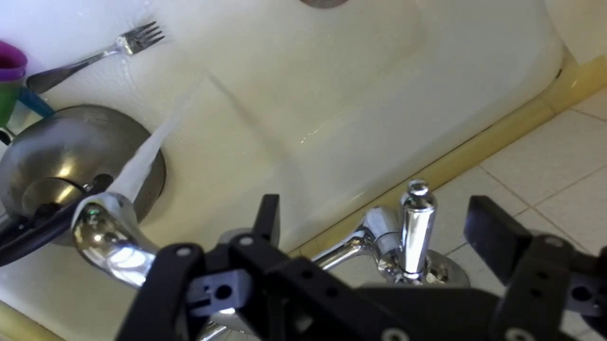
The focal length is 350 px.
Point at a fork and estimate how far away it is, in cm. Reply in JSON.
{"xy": [140, 38], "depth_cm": 46.5}
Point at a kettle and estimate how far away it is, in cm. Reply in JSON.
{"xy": [66, 157], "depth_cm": 43.6}
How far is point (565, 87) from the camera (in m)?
0.38
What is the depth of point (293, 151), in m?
0.55
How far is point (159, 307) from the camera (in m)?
0.09
